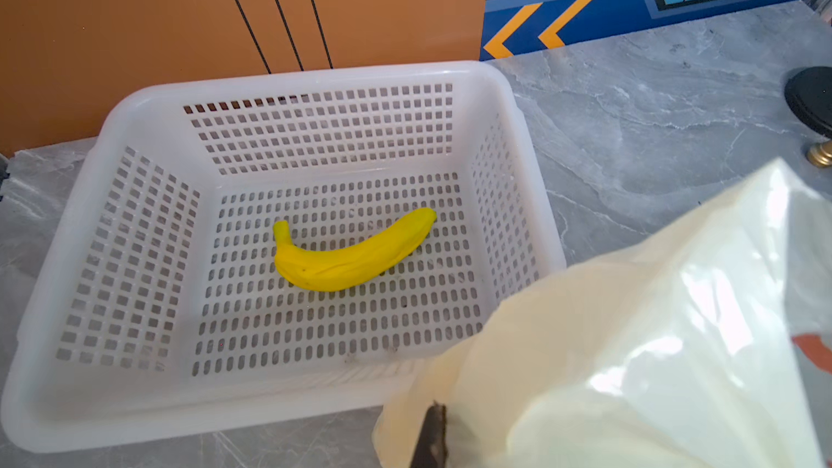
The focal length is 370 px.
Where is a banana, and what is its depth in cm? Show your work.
Pixel: (351, 257)
Opposite edges: (275, 259), (419, 246)
Size in the image = √((419 − 275)² + (259 − 246)²) = 145 px
Real size ≈ 13.0 cm
Distance = focal length × real size ÷ size in the image = 370 × 13.0 ÷ 145 = 33.2 cm
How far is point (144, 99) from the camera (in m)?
0.319
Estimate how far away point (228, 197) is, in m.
0.391
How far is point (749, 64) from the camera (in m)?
0.525
